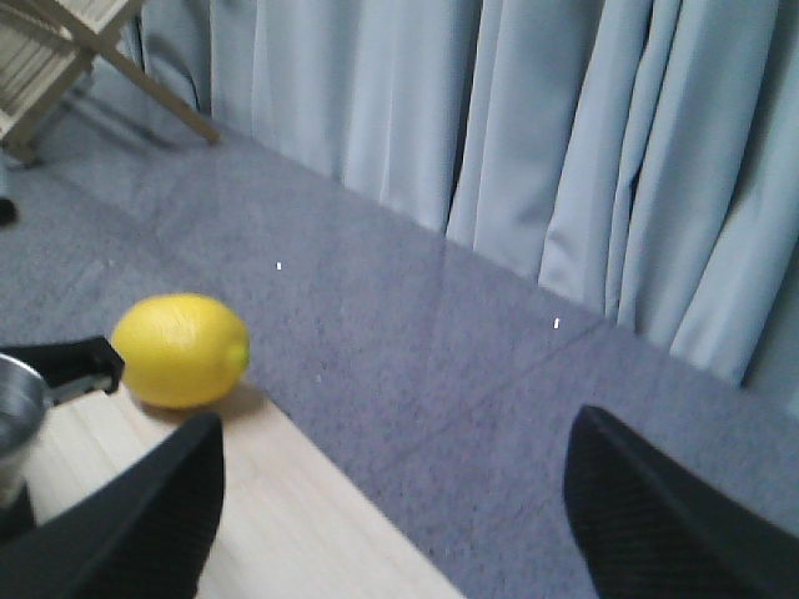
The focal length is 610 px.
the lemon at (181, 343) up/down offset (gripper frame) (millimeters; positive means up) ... -80
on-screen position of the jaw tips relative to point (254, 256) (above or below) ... below
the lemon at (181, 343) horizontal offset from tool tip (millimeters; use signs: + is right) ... -122
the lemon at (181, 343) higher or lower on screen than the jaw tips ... higher
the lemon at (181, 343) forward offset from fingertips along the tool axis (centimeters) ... 21.3
